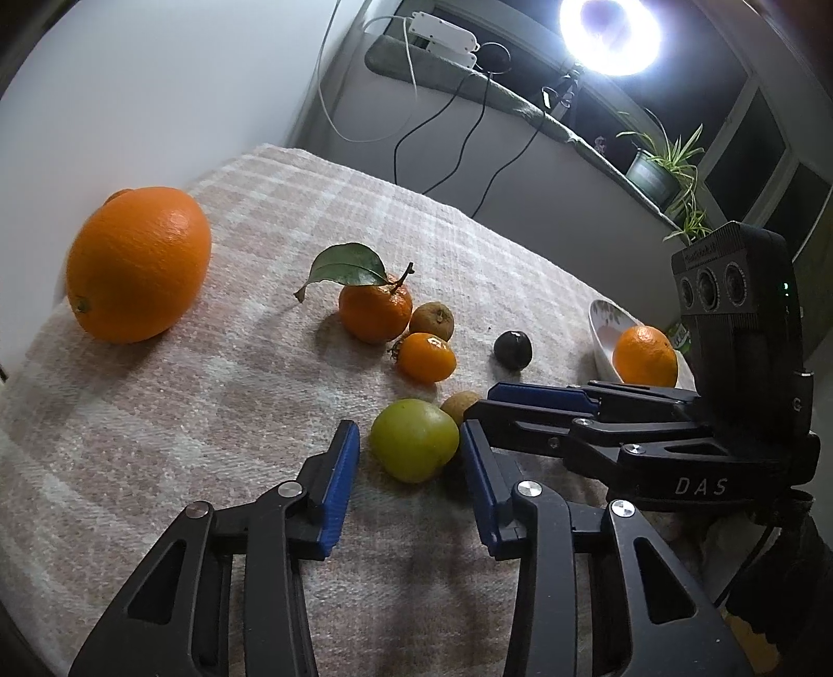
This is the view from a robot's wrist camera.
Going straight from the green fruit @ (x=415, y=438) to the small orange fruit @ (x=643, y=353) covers 22.2 centimetres.
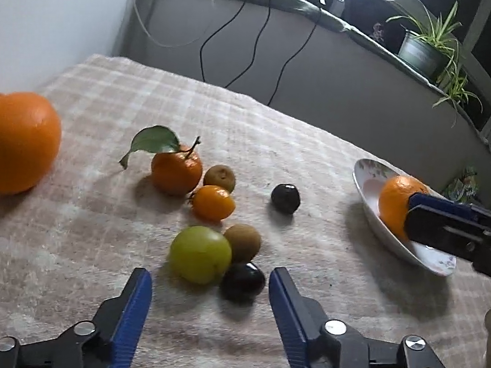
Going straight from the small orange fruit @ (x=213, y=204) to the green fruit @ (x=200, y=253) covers 5.2 centimetres.
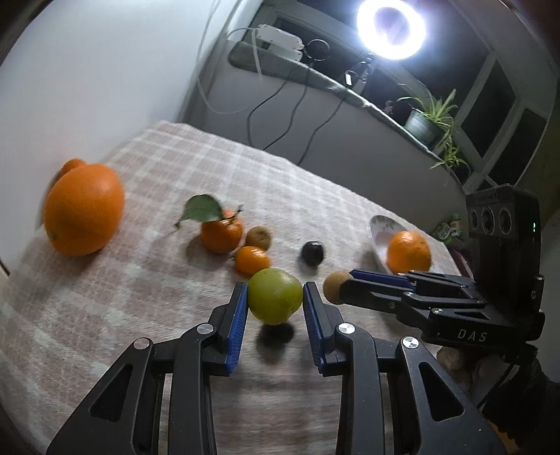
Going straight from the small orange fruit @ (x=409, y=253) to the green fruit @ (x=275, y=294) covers 21.1 centimetres.
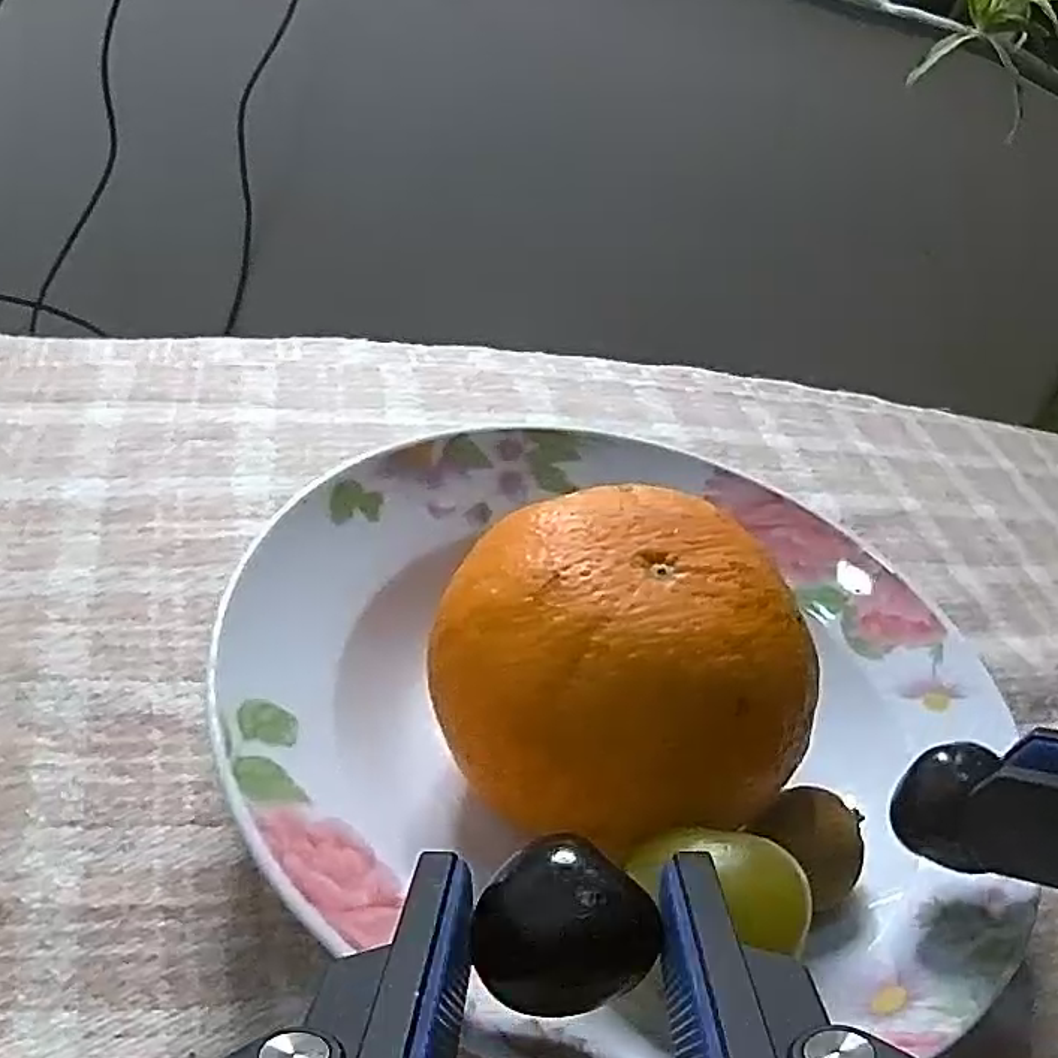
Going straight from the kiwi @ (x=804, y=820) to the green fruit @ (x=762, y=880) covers 3.9 centimetres.
